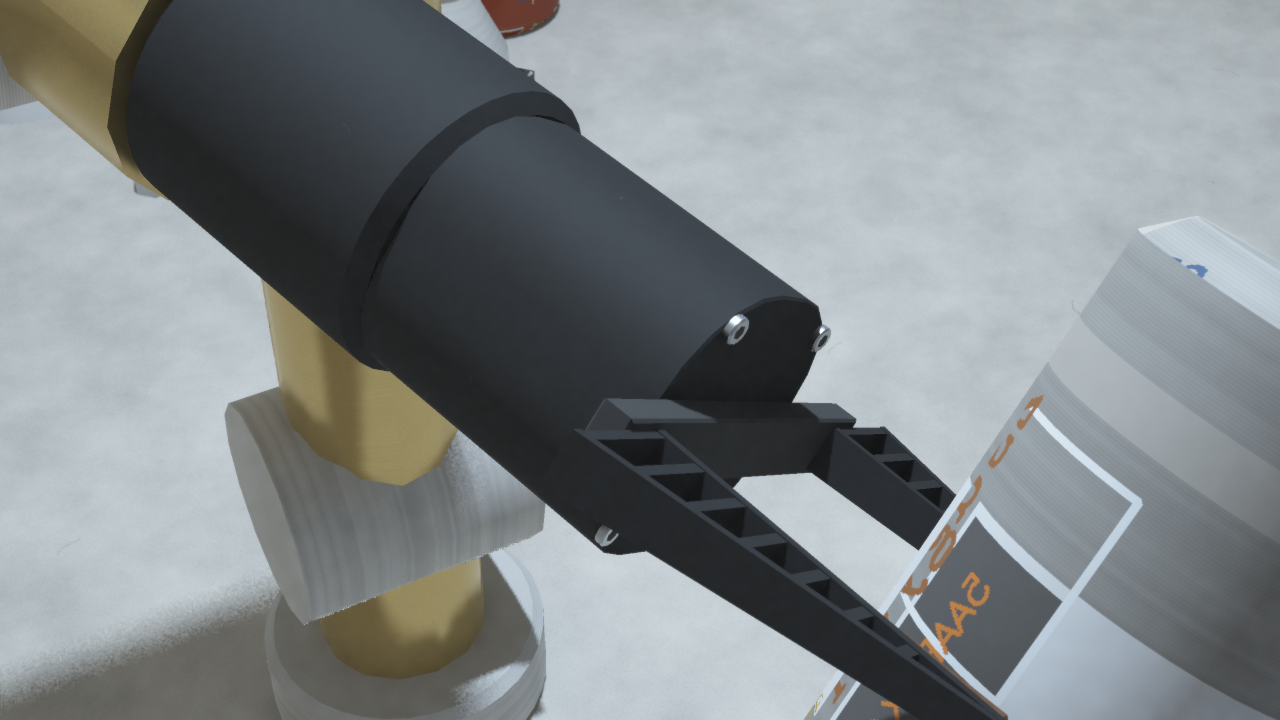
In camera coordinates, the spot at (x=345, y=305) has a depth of 12.2 inches.
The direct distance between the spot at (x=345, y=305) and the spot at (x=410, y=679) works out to 15.5 inches.
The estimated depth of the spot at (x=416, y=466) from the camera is 24.2 inches.
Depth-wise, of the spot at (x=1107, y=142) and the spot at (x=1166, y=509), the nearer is the spot at (x=1166, y=509).
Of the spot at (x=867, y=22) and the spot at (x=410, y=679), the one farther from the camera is the spot at (x=867, y=22).
